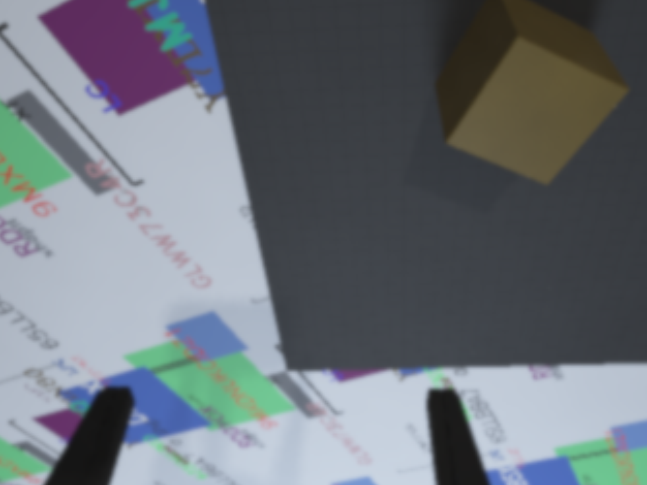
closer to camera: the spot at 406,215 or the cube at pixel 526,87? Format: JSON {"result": "cube at pixel 526,87"}
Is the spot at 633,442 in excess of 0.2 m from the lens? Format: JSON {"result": true}
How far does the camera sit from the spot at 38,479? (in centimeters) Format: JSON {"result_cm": 49.4}
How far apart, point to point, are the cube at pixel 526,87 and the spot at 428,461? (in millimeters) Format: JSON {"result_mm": 336}
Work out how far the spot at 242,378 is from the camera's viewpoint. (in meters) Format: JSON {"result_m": 0.387}
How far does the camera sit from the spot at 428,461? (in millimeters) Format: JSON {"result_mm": 451}
